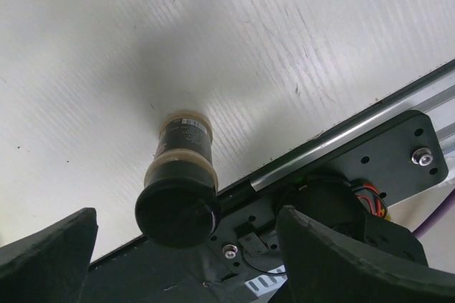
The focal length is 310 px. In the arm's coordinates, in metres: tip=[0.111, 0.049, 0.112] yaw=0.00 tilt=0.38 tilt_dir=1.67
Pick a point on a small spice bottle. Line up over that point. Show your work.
Small spice bottle: at (180, 173)
Spot straight below the gripper: (186, 212)
Error right in the image: about -0.003 m
Error up in the image: about 0.019 m
Image right, in the arm's axes = (cos(yaw), sin(yaw)) = (cos(0.00), sin(0.00)) = (1.000, 0.000)
Image up, in the arm's axes = (-sin(yaw), cos(yaw)) = (0.000, 1.000)
Move = error right * image right + error up * image up = -0.003 * (1.000, 0.000) + 0.019 * (0.000, 1.000) = (-0.003, 0.019) m
Goal = tip + move = (0.111, 0.049) + (-0.003, 0.019) = (0.108, 0.068) m
Distance to move = sqrt((-0.003)^2 + 0.019^2) = 0.019 m
Lined up before moving (within 0.02 m)? 0.019 < 0.02, so yes
